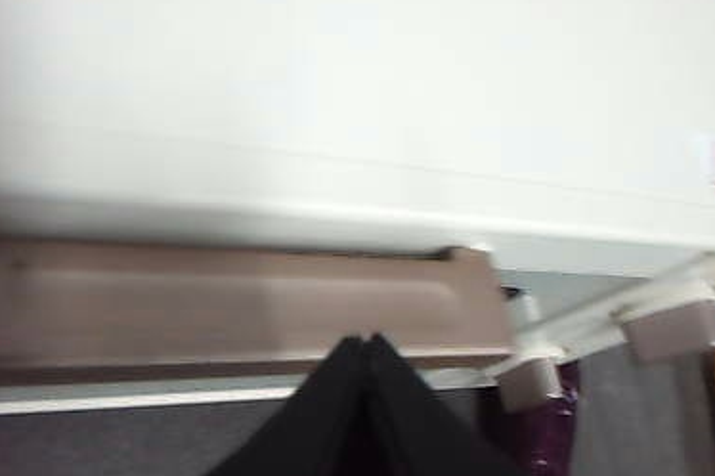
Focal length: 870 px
1. So is the beige door handle at (178, 312) left of the fingers, or right of them?
left
